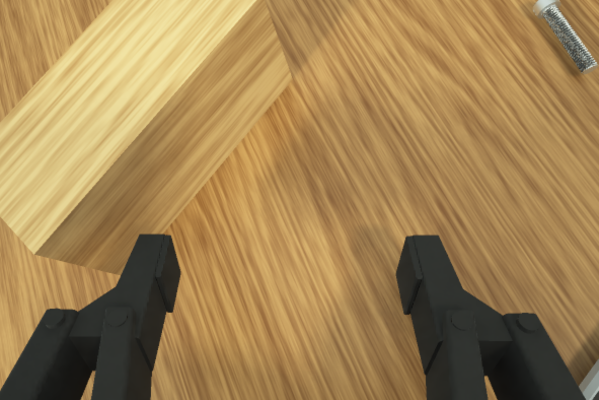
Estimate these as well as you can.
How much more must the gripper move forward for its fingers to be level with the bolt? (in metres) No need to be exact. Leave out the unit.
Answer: 0.06
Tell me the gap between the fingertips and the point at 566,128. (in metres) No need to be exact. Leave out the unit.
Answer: 0.10
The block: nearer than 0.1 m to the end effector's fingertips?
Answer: yes
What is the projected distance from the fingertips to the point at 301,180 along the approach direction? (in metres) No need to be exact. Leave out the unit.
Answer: 0.04
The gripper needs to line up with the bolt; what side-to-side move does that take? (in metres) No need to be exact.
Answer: right 0.09
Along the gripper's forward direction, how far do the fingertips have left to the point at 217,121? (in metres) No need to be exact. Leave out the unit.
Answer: 0.04
